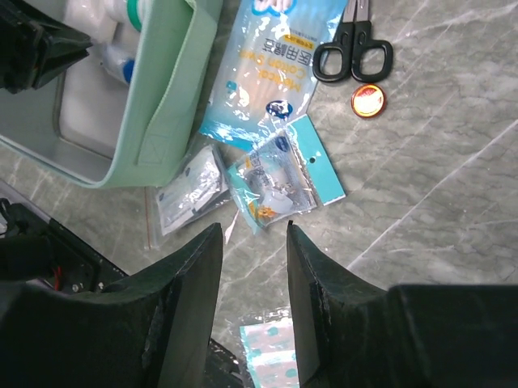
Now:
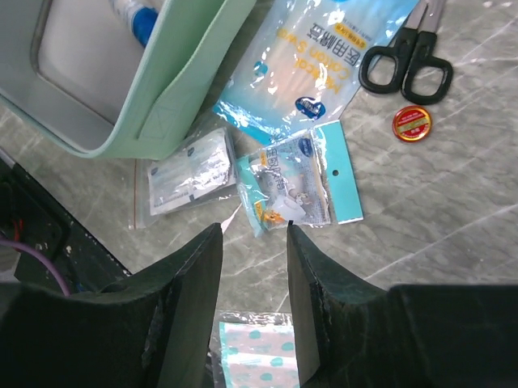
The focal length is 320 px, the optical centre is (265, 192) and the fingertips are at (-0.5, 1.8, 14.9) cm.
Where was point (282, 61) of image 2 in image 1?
[248, 76]
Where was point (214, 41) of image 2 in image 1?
[186, 70]
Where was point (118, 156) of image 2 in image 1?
[124, 184]
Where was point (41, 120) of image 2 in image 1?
[61, 166]
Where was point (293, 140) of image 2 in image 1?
[271, 140]
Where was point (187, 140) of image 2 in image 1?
[182, 161]
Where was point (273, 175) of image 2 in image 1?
[259, 175]
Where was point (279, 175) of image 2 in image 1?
[263, 173]
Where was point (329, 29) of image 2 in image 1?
[279, 40]
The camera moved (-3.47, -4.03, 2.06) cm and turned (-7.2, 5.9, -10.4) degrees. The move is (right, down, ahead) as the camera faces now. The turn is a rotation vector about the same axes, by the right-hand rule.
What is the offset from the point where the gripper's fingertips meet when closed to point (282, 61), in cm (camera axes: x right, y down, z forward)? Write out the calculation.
In image 1: (248, 76)
Lens distortion: small
Corrected for the turn = (248, 76) rotated by (7.2, -5.9, 10.4) degrees = (239, 23)
Parallax in x = 239 - 282 = -43 px
Pixels from centre = 239 - 265 = -26 px
Depth = (focal length * move right - pixels from centre * move ahead) / parallax = (320 * (-3.47) - (-26) * 2.06) / (-43) = (-1110.4 - (-53.56)) / (-43) = -1056.84 / (-43) = 24.6 cm
Right of the camera = (x - centre x) * depth / focal length = (282 - 265) * 24.6 / 320 = 1.3 cm
Down from the camera = (y - centre y) * depth / focal length = (61 - 192) * 24.6 / 320 = -10.1 cm
From the fingertips = (right, down, depth) - fingertips = (1.3, -10.1, 24.6) - (-0.5, 1.8, 14.9) = (1.8, -11.9, 9.7) cm
Between the fingers? no
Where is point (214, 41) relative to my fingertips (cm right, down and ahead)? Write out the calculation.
In image 1: (186, 70)
Lens distortion: small
Corrected for the turn = (186, 70) rotated by (7.2, -5.9, 10.4) degrees = (174, 0)
Parallax in y = 0 - 41 = -41 px
Pixels from centre = 0 - 192 = -192 px
Depth = (focal length * move down - pixels from centre * move ahead) / parallax = (320 * (-4.03) - (-192) * 2.06) / (-41) = (-1289.6 - (-395.52)) / (-41) = -894.08 / (-41) = 21.8 cm
Right of the camera = (x - centre x) * depth / focal length = (214 - 265) * 21.8 / 320 = -3.5 cm
Down from the camera = (y - centre y) * depth / focal length = (41 - 192) * 21.8 / 320 = -10.3 cm
From the fingertips = (right, down, depth) - fingertips = (-3.5, -10.3, 21.8) - (-0.5, 1.8, 14.9) = (-3.0, -12.1, 6.9) cm
Between the fingers? no
